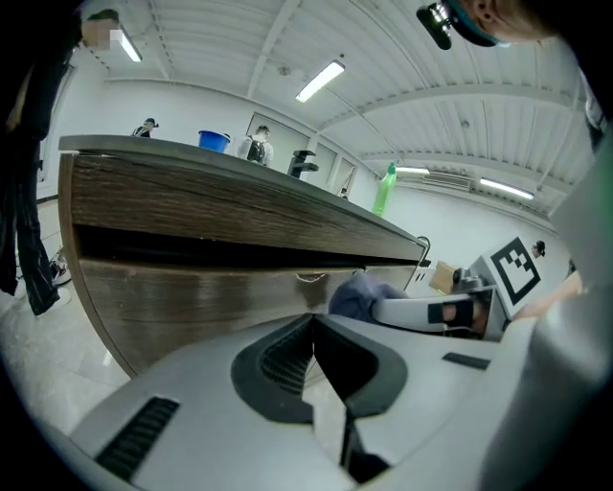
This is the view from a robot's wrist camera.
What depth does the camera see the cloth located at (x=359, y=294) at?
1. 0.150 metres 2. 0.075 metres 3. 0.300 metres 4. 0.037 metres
1

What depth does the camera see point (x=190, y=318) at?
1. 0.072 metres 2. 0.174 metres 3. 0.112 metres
3

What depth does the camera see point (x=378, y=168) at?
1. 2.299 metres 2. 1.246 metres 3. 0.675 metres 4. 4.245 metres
4

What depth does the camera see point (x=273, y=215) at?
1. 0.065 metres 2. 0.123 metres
2

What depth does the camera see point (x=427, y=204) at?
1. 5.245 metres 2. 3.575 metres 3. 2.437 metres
2

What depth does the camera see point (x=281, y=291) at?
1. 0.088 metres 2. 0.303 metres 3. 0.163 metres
3

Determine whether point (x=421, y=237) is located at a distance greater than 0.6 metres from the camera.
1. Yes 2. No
1

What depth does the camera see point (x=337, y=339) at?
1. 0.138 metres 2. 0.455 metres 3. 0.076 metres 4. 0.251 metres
3

